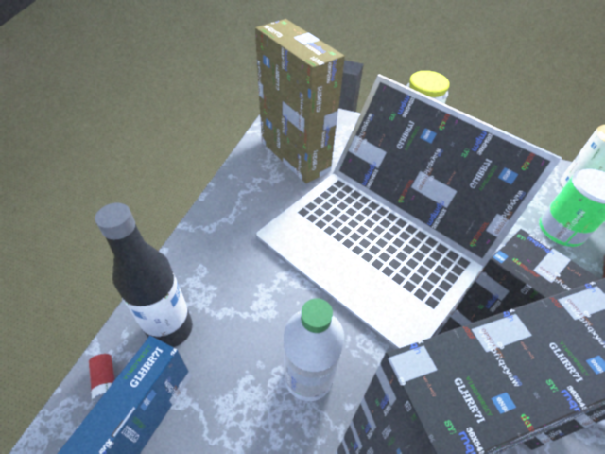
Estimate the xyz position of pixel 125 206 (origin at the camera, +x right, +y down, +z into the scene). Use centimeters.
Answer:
(-16.4, -1.9, 36.3)

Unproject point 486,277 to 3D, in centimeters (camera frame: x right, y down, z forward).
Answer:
(17.3, 4.8, 37.0)

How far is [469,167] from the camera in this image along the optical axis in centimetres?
59.2

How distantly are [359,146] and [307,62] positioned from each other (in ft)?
0.607

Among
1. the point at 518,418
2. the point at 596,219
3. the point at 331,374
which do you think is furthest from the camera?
the point at 596,219

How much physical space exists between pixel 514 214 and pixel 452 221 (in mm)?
87

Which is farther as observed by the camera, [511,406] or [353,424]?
[353,424]

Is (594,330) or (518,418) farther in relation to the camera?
(594,330)

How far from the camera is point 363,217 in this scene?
0.657 metres

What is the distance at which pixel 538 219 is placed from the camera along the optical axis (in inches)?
26.91

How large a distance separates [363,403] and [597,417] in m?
0.245

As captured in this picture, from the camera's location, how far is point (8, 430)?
44.84 inches

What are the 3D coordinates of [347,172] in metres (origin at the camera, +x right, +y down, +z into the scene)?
(0.081, -0.098, 0.707)

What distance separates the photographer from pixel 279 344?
0.523 m

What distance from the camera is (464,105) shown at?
230.5cm

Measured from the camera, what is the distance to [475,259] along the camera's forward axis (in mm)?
606

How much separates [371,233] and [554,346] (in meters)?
0.428

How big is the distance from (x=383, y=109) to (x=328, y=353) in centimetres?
43.1

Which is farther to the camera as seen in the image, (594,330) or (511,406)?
(594,330)

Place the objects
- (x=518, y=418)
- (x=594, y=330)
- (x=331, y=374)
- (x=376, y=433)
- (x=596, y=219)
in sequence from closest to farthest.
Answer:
(x=518, y=418) < (x=594, y=330) < (x=376, y=433) < (x=331, y=374) < (x=596, y=219)

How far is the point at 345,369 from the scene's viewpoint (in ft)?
1.657

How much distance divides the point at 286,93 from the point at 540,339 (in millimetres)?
526

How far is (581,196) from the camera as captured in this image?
57.8cm
